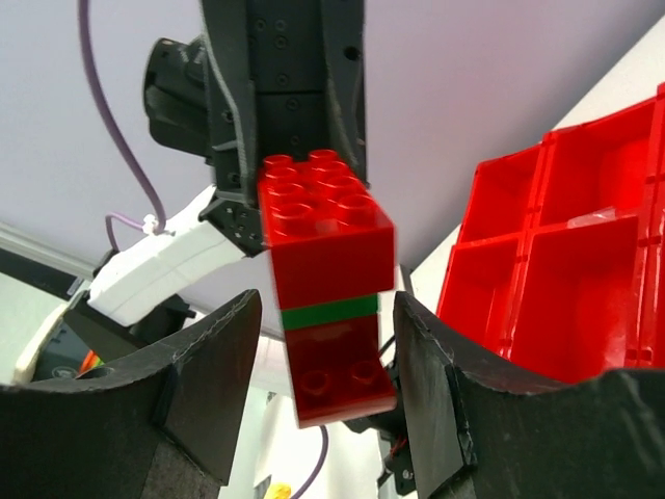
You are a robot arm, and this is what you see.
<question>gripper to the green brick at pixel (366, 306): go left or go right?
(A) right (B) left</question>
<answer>A</answer>
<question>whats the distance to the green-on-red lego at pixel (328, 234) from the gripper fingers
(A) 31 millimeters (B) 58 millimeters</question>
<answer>B</answer>
